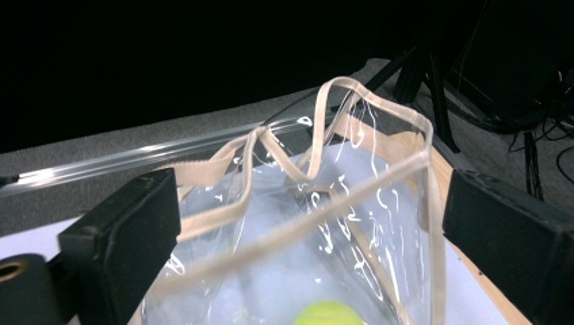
Compared with the spot at x=243, y=234, is the spot at x=226, y=94 farther from the camera?

Yes.

Let me know the depth of the spot at x=23, y=175.

~113.5 centimeters.

What's the depth of the spot at x=156, y=126 in this frame?

~129.2 centimeters.

Quick one: depth of the spot at x=50, y=172?

~114.8 centimeters.

